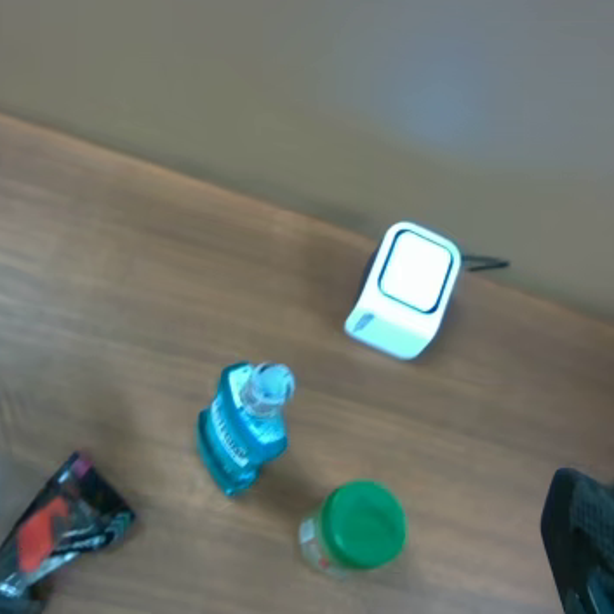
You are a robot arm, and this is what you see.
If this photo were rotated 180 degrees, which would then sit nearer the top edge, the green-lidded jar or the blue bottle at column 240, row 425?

The green-lidded jar

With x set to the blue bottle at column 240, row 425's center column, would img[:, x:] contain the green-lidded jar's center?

Yes

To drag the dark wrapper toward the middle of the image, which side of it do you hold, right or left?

Right

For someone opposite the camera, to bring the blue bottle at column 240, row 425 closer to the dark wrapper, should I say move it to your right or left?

Right

